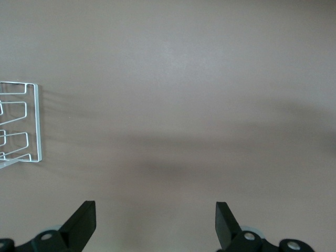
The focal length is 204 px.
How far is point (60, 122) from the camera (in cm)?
58.4
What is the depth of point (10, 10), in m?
0.533
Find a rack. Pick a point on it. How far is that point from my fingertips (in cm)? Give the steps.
Where the fingertips would meet: pixel (156, 205), depth ~ 16.4 cm
Rack: pixel (24, 124), depth ~ 58.7 cm
Forward = object depth - fingertip depth = 58.7 - 16.4 = 42.3 cm
Right of the fingertips ~ -41.4 cm
Down from the fingertips ~ -7.4 cm
Straight-line distance = sqrt(forward**2 + right**2 + down**2) = sqrt(42.3**2 + (-41.4)**2 + (-7.4)**2) = 59.6 cm
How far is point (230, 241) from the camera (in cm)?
11.5
